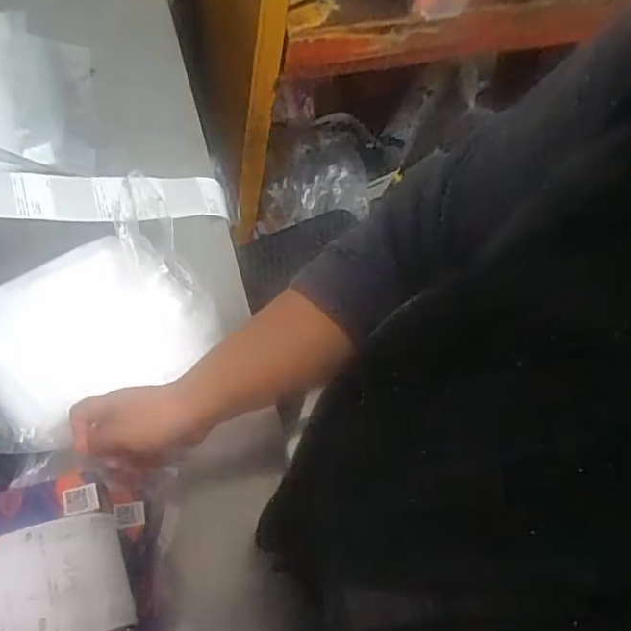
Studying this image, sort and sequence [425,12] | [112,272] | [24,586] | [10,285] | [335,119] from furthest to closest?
1. [335,119]
2. [425,12]
3. [112,272]
4. [10,285]
5. [24,586]

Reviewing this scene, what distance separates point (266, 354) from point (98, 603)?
213 millimetres

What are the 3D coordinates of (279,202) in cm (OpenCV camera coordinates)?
(-10.2, -26.3, 142.8)

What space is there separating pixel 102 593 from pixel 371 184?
4.281ft

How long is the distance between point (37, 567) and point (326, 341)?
0.845 feet

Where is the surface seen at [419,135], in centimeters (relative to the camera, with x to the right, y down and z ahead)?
(25.2, -46.0, 166.5)

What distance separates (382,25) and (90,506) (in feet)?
3.082

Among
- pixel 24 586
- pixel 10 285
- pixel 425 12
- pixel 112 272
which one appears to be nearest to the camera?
pixel 24 586

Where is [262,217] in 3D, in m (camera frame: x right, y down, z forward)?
(-0.144, -0.230, 1.431)

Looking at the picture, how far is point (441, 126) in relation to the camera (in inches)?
67.53

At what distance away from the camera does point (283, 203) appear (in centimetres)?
142.8

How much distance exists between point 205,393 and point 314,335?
0.309ft

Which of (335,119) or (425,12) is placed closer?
(425,12)

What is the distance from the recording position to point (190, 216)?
66.1 centimetres

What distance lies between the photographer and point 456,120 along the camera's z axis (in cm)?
172.1

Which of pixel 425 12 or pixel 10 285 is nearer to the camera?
pixel 10 285

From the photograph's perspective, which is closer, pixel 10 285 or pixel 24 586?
pixel 24 586

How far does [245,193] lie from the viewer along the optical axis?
1.267 meters

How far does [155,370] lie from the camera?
21.56 inches

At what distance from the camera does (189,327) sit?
587 mm

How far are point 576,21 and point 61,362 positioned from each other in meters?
1.126

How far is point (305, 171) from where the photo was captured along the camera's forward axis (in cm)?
144.2

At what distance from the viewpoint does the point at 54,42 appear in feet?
2.445
